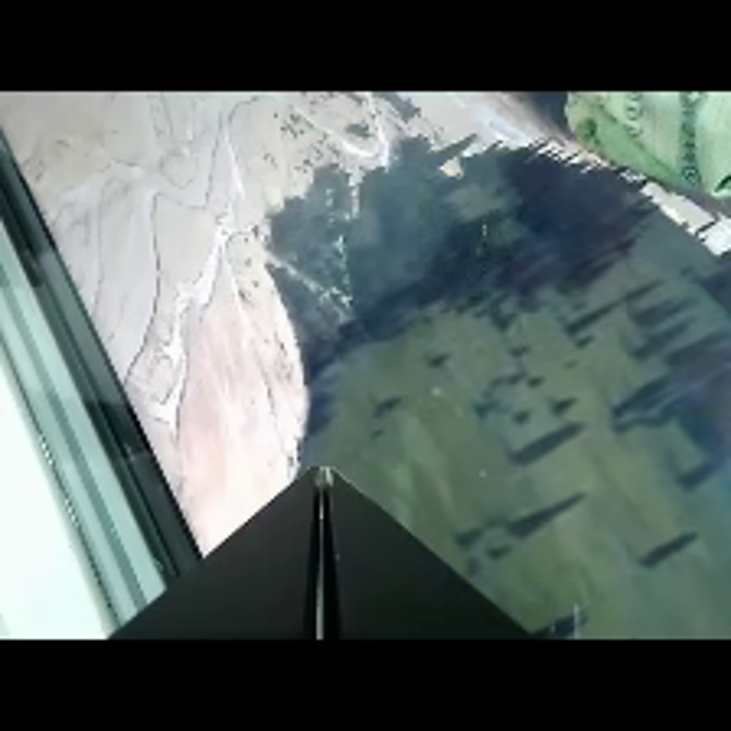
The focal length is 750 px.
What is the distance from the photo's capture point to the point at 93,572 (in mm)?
515

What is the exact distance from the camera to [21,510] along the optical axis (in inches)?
21.43

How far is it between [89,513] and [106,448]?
0.048 meters

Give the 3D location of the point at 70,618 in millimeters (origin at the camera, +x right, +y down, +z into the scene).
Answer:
(-168, 145, 509)

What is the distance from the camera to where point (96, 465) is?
1.771 ft

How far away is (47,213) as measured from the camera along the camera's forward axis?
23.56 inches

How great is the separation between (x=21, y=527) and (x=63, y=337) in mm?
147

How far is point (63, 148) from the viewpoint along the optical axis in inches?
24.08

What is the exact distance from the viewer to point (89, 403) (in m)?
0.558

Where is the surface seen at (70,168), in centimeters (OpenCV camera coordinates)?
(-19.9, -19.1, 60.2)

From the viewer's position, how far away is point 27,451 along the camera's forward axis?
1.833 ft

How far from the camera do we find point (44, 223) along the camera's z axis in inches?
24.42

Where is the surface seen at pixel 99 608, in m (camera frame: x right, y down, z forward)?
(-0.147, 0.137, 0.505)

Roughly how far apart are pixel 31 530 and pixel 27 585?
3.9 cm

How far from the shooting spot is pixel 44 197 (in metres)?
0.607
